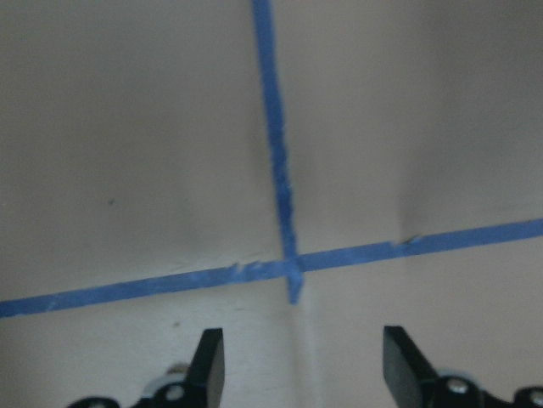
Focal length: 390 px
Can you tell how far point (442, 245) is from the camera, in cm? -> Looks like 21.2 cm.
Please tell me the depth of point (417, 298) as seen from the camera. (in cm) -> The depth is 21.7 cm.
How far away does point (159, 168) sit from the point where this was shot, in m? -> Its depth is about 0.209 m.
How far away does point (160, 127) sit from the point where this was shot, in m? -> 0.205 m or so.
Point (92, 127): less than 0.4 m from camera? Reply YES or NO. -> YES
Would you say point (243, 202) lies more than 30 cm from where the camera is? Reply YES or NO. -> NO
